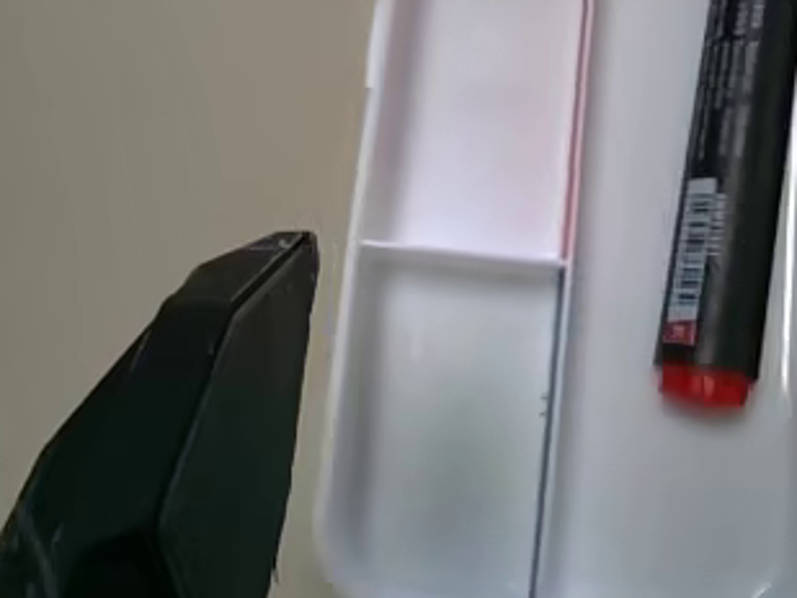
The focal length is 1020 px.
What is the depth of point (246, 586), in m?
0.098
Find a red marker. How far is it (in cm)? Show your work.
Location: (738, 109)
Edge pixels: (698, 86), (793, 98)
Span in the image = sqrt((793 - 698)^2 + (98 - 86)^2) = 96 px
Actual span ≈ 1.8 cm
Distance from the camera = focal length * actual span / span in the image = 1020 * 1.8 / 96 = 19.1 cm
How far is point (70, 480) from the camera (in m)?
0.082
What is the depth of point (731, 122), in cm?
18.7
